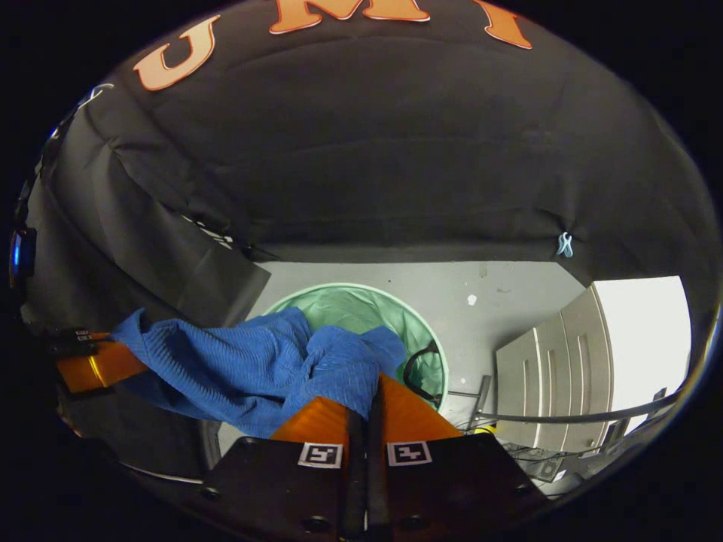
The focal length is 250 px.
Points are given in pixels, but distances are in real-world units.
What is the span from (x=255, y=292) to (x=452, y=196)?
934 mm

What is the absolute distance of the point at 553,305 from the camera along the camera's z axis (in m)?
0.791

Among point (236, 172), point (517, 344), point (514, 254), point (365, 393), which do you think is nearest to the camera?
point (365, 393)

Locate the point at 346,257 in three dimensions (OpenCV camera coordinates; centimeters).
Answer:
(-6.7, -6.9, 105.1)

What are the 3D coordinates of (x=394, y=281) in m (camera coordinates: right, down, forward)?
(0.135, 0.051, 0.986)

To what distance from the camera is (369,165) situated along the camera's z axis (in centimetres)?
64.9

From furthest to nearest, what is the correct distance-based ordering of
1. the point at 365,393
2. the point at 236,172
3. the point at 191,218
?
1. the point at 191,218
2. the point at 236,172
3. the point at 365,393

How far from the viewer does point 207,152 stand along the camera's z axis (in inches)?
21.78

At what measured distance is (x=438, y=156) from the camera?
608 mm

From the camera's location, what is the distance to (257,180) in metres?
0.684

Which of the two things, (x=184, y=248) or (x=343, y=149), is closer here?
(x=343, y=149)

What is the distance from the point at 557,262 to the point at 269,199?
4.370 feet

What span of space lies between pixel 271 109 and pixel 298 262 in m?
0.768

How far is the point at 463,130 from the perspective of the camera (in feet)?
1.702

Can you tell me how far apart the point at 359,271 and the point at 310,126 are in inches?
27.20

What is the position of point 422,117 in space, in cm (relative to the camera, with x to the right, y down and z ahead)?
(15.8, -45.8, 49.5)

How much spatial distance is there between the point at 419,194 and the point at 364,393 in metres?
0.750

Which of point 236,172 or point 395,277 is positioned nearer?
point 236,172

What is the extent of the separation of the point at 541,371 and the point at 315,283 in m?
0.916

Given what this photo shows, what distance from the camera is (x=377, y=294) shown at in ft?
1.494

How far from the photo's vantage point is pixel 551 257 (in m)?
0.912

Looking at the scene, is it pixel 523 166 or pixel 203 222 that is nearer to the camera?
pixel 523 166

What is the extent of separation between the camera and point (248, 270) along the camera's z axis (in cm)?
102.2
